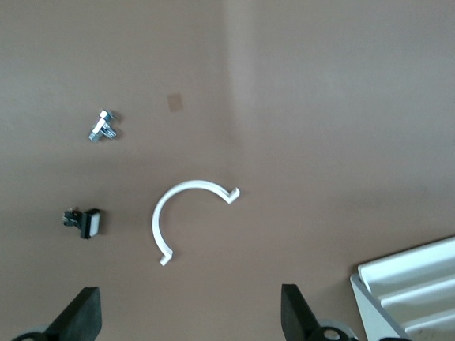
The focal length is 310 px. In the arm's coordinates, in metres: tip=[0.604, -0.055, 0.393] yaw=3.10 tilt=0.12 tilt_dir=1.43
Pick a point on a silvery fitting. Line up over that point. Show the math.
Silvery fitting: pixel (103, 127)
Spot straight below the gripper: (208, 166)
Offset right in the image ~ -0.181 m
Offset up in the image ~ 0.074 m
Image right, in the arm's axes = (cos(yaw), sin(yaw)) = (cos(3.10), sin(3.10)) = (-0.999, 0.042)
Image up, in the arm's axes = (-sin(yaw), cos(yaw)) = (-0.042, -0.999)
Move = offset right * image right + offset up * image up = -0.181 * (-0.999, 0.042) + 0.074 * (-0.042, -0.999) = (0.178, -0.082) m
New position = tip + move = (0.604, -0.055) + (0.178, -0.082) = (0.782, -0.137) m
Distance to move = sqrt(0.178**2 + (-0.082)**2) = 0.196 m
Lined up before the move (within 0.02 m)? 0.196 >= 0.02, so no
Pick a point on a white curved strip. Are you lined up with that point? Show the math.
White curved strip: pixel (167, 196)
Spot straight below the gripper: (208, 166)
Offset right in the image ~ -0.075 m
Offset up in the image ~ -0.052 m
Image right, in the arm's axes = (cos(yaw), sin(yaw)) = (cos(3.10), sin(3.10)) = (-0.999, 0.042)
Image up, in the arm's axes = (-sin(yaw), cos(yaw)) = (-0.042, -0.999)
Move = offset right * image right + offset up * image up = -0.075 * (-0.999, 0.042) + (-0.052) * (-0.042, -0.999) = (0.077, 0.049) m
New position = tip + move = (0.604, -0.055) + (0.077, 0.049) = (0.681, -0.006) m
Distance to move = sqrt(0.077**2 + 0.049**2) = 0.091 m
Lined up (within 0.02 m)? 0.091 >= 0.02, so no
